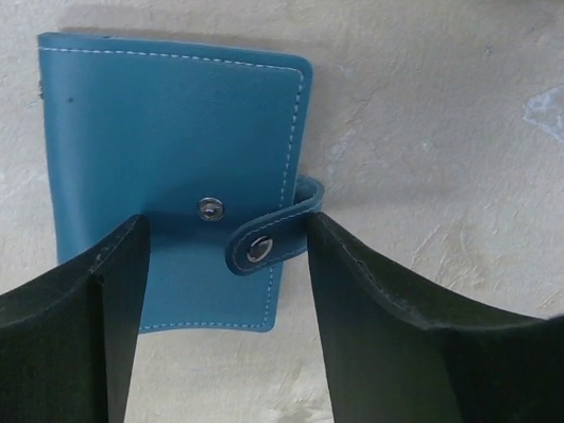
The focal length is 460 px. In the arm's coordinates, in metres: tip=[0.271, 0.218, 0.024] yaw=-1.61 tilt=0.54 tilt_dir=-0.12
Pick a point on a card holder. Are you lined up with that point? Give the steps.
Card holder: pixel (167, 157)
Spot straight below the gripper: (227, 222)
Gap right in the image ≈ -0.018 m
Gap up in the image ≈ 0.022 m
Image right, in the arm's axes = (cos(yaw), sin(yaw)) = (cos(-1.61), sin(-1.61)) = (-0.039, -0.999)
Image up, in the arm's axes = (-sin(yaw), cos(yaw)) = (0.999, -0.039)
Move = gap right * image right + gap up * image up = -0.018 * (-0.039, -0.999) + 0.022 * (0.999, -0.039) = (0.023, 0.017) m
New position = tip + move = (0.271, 0.218) + (0.023, 0.017) = (0.294, 0.235) m
Length of the move = sqrt(0.023^2 + 0.017^2) = 0.029 m
Lined up (within 0.02 m)? 0.029 >= 0.02, so no
